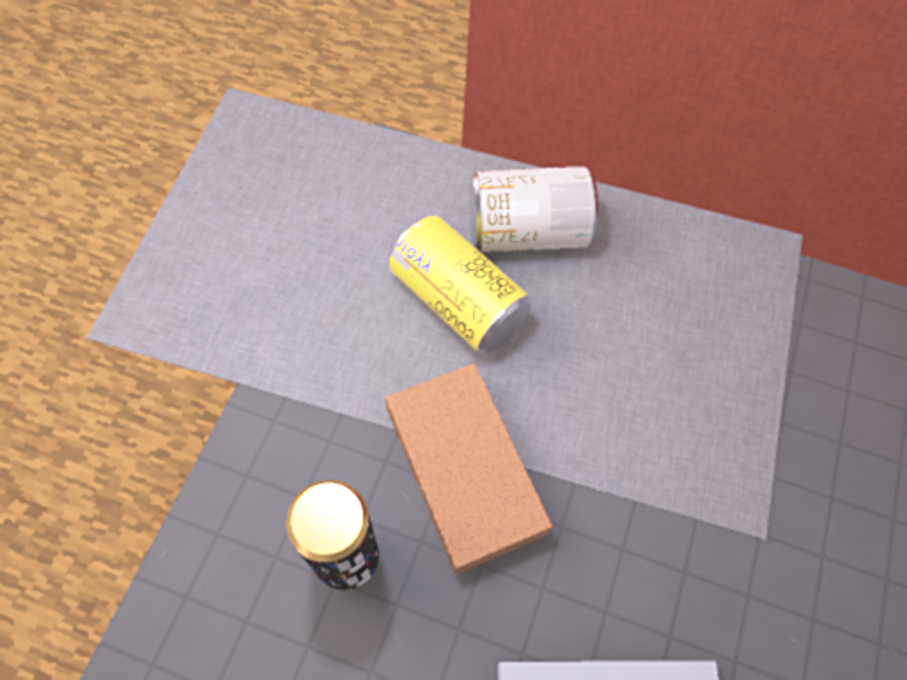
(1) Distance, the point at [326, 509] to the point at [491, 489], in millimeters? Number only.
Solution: 159
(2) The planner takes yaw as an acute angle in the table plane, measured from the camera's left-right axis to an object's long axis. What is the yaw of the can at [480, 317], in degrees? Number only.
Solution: 46
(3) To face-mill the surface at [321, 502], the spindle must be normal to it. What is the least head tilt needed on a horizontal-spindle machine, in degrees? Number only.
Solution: 90
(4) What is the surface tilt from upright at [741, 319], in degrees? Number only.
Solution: 90
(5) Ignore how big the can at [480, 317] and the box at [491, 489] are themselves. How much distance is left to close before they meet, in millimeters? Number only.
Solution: 13
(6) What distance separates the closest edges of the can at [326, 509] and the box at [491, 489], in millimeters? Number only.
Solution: 48
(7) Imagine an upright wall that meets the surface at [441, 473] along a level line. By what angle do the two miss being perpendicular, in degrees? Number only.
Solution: 0
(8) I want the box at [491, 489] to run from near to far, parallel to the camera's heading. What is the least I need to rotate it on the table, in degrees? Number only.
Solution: 27
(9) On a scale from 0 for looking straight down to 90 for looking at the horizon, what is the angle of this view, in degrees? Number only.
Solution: 26
